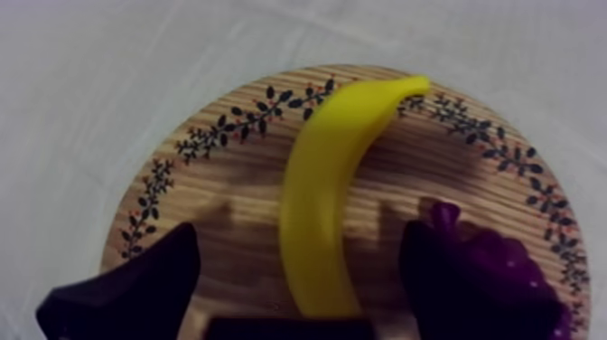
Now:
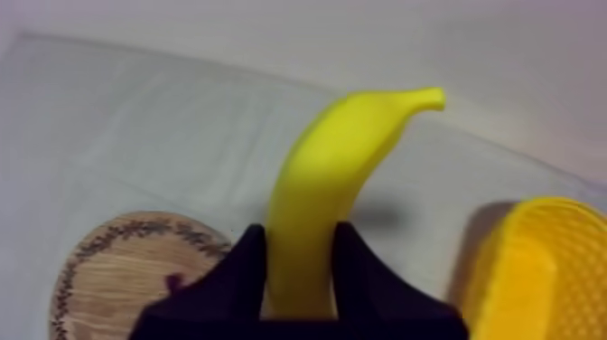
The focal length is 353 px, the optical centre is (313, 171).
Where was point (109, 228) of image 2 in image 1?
[265, 94]
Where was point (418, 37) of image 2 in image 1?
out of view
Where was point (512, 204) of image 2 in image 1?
out of view
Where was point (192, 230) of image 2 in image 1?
[467, 117]
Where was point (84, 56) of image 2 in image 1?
out of view
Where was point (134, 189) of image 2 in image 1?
[323, 29]
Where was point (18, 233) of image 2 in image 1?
[53, 107]
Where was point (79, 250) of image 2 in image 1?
[183, 136]
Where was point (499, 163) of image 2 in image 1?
out of view
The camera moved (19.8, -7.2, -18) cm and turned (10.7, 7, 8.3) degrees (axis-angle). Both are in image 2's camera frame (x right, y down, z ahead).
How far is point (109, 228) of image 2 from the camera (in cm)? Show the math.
Match in image 1: (265, 94)
Lens distortion: too large to triangulate
Depth by eye ≈ 38.1 cm
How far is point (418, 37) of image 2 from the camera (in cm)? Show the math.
Match in image 1: out of view, so can't triangulate
Depth by eye ≈ 33.2 cm
